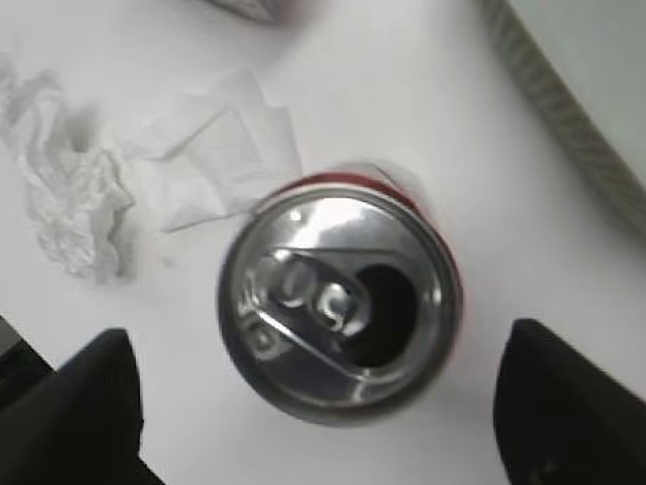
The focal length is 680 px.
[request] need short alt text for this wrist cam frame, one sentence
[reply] Top view of an open soda can between two dark gripper fingers, with white tissues nearby.
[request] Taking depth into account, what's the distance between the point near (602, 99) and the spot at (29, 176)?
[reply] 0.23 metres
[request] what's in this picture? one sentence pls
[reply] A top-down view of an opened drink can on a white surface, with crumpled and folded white tissue beside it, a pale curved-edged object at the upper right, and dark gripper fingers at the lower corners.
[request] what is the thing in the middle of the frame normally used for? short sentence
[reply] It's normally used to hold a drink.
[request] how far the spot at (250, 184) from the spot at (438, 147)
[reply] 0.08 metres
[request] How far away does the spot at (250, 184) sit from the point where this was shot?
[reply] 0.29 metres
